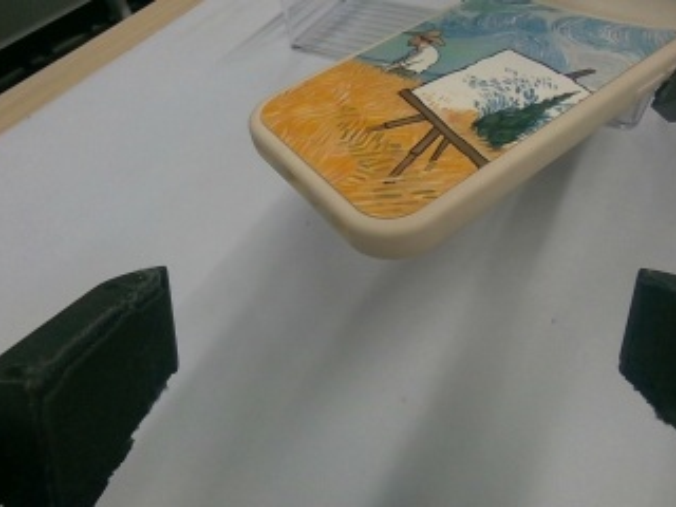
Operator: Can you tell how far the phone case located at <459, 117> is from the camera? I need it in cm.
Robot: 13.1 cm
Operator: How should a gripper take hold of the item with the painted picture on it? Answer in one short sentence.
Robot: Grip it gently by its opposite side edges so the printed surface isn't scratched.
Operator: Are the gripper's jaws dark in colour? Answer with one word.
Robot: Yes
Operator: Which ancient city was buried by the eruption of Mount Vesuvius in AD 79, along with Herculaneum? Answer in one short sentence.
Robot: The city was Pompeii.
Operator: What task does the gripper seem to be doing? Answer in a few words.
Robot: Picking up or placing a phone case
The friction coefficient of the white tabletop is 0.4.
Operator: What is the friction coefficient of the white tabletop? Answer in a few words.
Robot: 0.4
